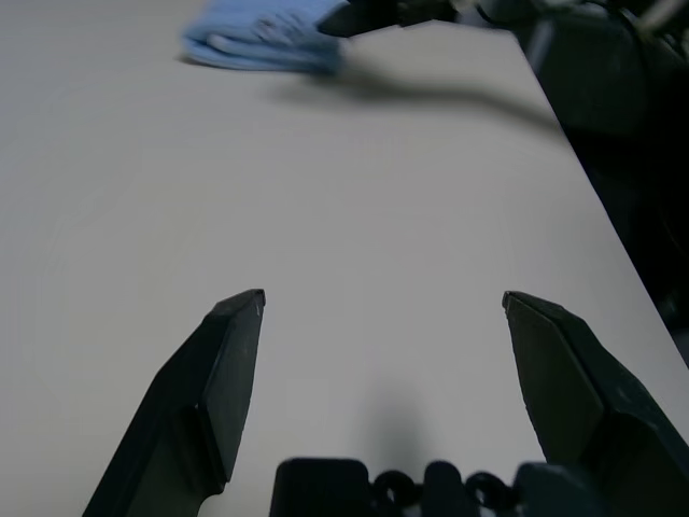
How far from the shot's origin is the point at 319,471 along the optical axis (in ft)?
0.208

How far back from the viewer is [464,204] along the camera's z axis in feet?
1.014

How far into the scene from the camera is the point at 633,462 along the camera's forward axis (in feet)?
0.243

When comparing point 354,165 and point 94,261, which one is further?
point 354,165

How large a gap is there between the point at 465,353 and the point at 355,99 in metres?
0.302

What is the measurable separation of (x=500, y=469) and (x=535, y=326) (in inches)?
3.75

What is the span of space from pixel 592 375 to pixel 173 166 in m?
0.286

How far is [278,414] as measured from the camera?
0.173m

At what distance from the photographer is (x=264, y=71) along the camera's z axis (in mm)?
451

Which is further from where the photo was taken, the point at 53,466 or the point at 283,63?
the point at 283,63

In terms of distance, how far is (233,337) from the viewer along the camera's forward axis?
0.092 m

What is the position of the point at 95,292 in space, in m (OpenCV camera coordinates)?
(-0.122, 0.015, 0.208)

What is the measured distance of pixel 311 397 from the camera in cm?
18.1

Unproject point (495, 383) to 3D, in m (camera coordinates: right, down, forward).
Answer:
(0.071, 0.057, 0.199)

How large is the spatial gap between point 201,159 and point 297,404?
204 mm

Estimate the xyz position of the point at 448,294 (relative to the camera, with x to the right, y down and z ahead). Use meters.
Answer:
(0.059, 0.018, 0.239)

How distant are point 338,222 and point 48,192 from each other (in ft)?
0.587

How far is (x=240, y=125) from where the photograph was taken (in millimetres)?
354

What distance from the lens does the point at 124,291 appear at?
21.0 centimetres

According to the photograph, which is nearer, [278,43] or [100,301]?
[100,301]

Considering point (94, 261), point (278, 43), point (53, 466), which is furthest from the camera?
point (278, 43)

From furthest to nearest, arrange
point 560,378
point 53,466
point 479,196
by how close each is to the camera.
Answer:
point 479,196 > point 53,466 > point 560,378
